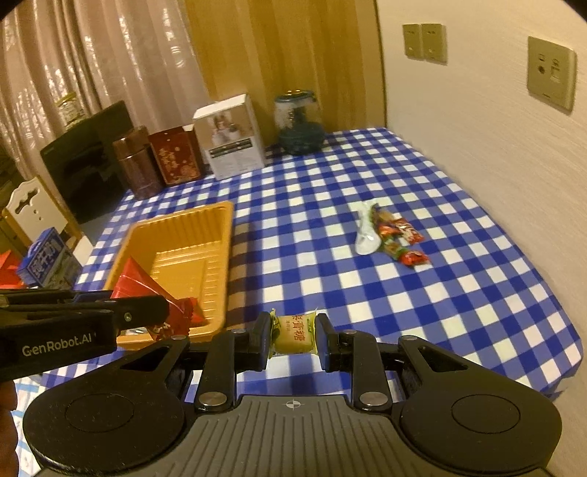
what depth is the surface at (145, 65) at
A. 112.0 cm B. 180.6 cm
A. 112.0 cm
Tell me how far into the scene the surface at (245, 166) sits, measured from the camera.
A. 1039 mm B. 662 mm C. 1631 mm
B. 662 mm
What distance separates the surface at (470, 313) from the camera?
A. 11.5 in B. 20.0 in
A. 11.5 in
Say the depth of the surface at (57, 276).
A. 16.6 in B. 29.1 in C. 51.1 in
B. 29.1 in
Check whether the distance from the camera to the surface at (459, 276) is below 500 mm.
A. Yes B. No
A. Yes
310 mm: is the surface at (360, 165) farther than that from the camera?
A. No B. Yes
B. Yes
